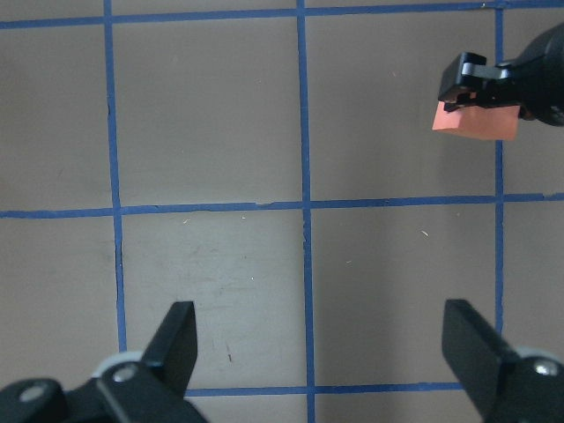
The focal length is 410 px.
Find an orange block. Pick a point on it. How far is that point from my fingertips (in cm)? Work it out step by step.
Where the fingertips would meet: pixel (318, 310), depth: about 15.9 cm
Orange block: pixel (477, 122), depth: about 38.8 cm
Forward = object depth - fingertip depth = 38.8 - 15.9 = 22.9 cm
Right of the fingertips: about 16.6 cm
Down from the fingertips: about -12.1 cm
Total distance = sqrt(forward^2 + right^2 + down^2) = sqrt(22.9^2 + 16.6^2 + (-12.1)^2) = 30.8 cm
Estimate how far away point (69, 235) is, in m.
0.525
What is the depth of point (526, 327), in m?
0.525
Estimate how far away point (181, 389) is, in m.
0.124
